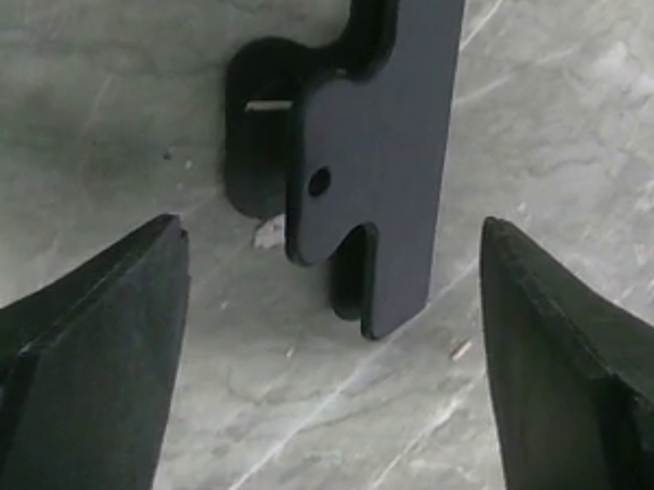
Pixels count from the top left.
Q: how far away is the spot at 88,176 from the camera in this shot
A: 0.150 metres, roughly.
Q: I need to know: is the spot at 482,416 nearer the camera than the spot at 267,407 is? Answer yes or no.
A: no
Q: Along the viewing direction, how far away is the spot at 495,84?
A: 0.173 metres.
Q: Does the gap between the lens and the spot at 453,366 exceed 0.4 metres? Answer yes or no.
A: no
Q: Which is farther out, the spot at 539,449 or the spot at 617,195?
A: Looks like the spot at 617,195.
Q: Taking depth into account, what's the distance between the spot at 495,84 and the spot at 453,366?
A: It's about 0.079 metres.
